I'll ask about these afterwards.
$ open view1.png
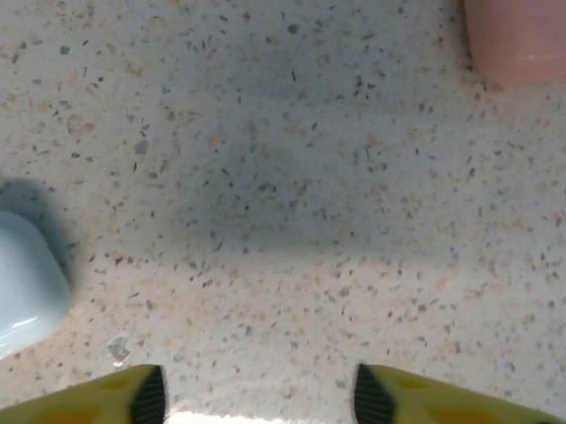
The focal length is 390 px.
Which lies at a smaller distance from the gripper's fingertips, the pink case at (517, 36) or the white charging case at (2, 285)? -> the white charging case
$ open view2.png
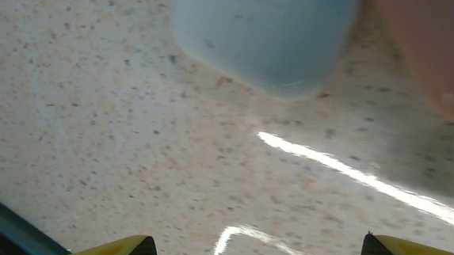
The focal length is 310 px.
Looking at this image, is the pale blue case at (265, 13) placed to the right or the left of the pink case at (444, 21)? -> left
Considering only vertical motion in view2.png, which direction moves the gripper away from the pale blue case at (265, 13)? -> down
